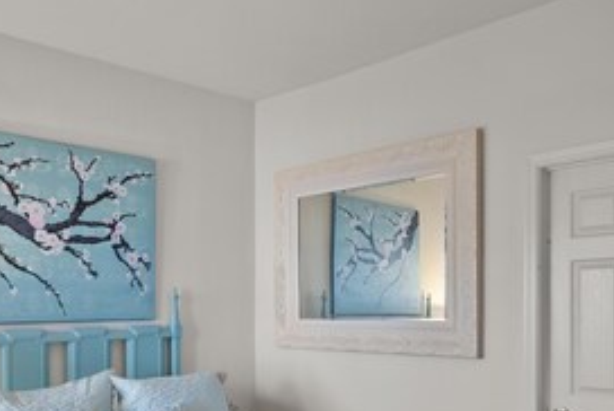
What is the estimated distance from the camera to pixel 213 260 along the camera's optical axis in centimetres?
385

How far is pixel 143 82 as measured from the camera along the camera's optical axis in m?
3.61

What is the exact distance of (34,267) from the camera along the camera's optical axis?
2950 mm

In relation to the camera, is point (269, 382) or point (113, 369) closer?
point (113, 369)

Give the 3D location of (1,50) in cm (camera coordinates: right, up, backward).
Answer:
(-147, 72, -302)

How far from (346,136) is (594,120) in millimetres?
1293

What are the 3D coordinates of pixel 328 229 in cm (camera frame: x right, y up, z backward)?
(11, -16, -375)

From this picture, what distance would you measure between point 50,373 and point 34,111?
1310 mm

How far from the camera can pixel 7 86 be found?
3.02 m

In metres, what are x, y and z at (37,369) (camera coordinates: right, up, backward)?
(-1.32, -0.80, -2.86)

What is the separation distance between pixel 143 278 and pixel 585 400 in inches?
88.7

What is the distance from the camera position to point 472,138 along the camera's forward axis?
10.4ft

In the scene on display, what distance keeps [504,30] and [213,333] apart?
7.28 feet

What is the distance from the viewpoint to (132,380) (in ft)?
9.67

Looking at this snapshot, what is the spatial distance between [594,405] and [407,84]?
1799 millimetres

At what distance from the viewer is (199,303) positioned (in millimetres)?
3725

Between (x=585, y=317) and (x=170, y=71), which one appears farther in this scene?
(x=170, y=71)

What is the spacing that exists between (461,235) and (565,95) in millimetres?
731

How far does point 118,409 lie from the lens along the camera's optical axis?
2861mm

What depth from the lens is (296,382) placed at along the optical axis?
376 centimetres

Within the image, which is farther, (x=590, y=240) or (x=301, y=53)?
(x=301, y=53)
